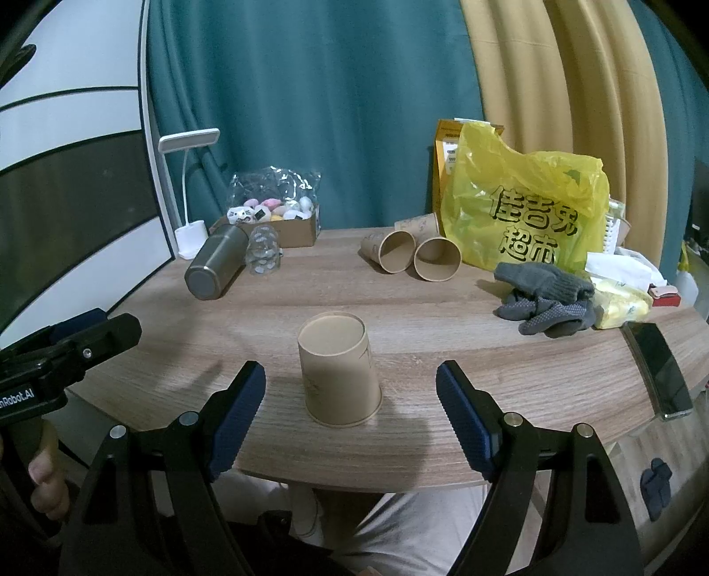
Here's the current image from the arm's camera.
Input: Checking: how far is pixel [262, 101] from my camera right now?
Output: Its depth is about 51.2 cm.
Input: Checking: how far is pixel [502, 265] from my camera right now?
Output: Its depth is about 32.6 cm.
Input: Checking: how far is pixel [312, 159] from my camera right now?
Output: Its depth is about 60.9 cm.
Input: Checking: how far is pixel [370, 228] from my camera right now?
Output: Its depth is about 67.4 cm.
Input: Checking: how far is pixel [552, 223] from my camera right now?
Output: Its depth is about 33.0 cm.
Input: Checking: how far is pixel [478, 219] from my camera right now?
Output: Its depth is about 42.7 cm.
